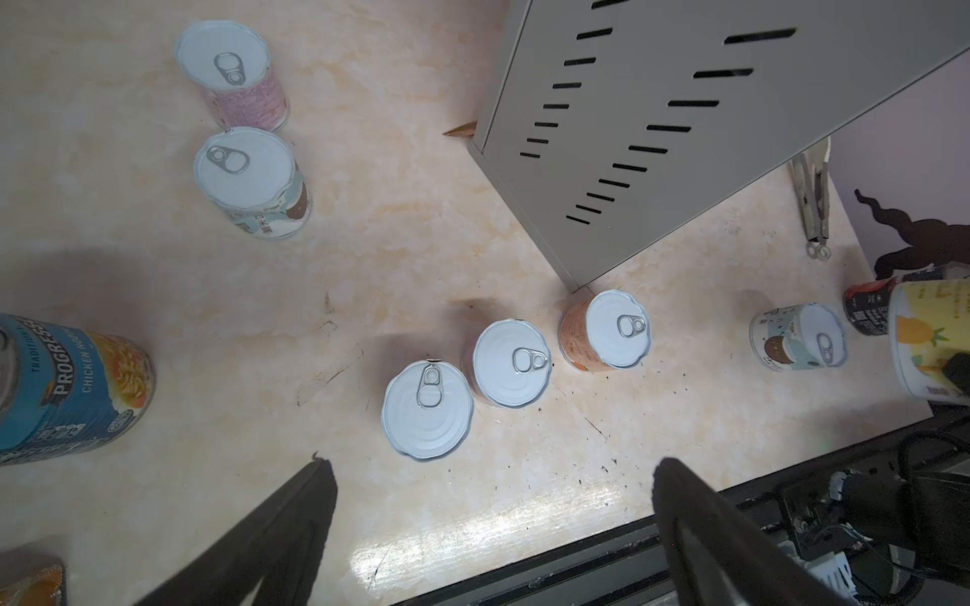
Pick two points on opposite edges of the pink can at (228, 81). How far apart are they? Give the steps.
Actual size ≈ 7.0 cm
Opposite edges: (203, 98), (269, 54)
Apparent size = √((269 - 203)² + (98 - 54)²) = 79 px
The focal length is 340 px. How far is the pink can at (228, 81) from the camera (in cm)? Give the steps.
Depth = focal length × actual size / apparent size = 340 × 7.0 / 79 = 30.1 cm
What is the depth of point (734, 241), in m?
0.494
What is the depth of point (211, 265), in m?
0.317
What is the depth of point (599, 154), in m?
0.269
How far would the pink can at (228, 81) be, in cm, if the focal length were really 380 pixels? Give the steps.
Depth = focal length × actual size / apparent size = 380 × 7.0 / 79 = 33.7 cm
